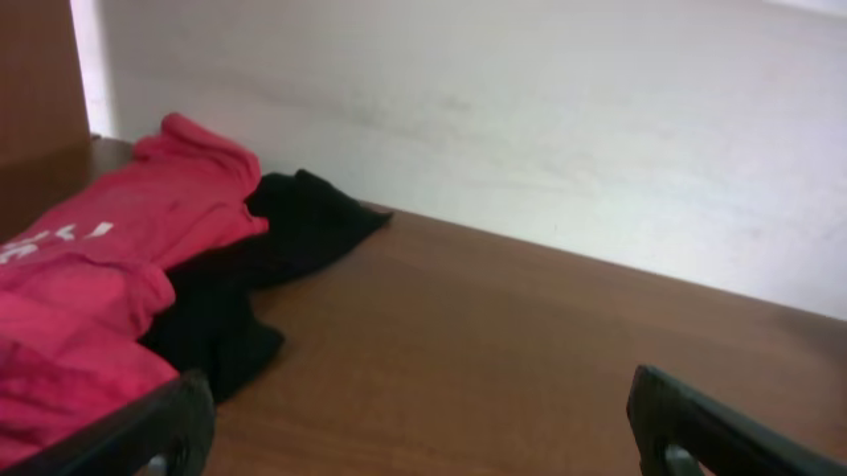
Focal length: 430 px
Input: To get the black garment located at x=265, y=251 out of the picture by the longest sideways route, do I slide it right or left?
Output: Right.
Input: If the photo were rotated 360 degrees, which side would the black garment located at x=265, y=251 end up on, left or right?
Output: Left.
